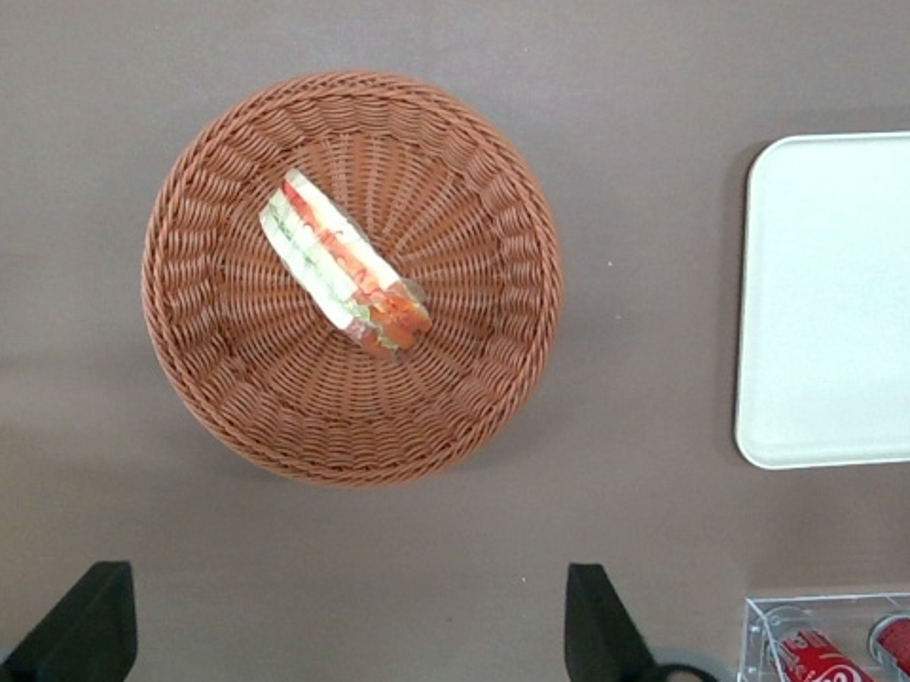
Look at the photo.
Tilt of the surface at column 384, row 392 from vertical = 87 degrees
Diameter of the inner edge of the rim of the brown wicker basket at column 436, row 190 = 10.7 inches
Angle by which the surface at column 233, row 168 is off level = 59 degrees
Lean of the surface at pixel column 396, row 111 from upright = 30 degrees
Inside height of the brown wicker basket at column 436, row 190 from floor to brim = 1.8 inches
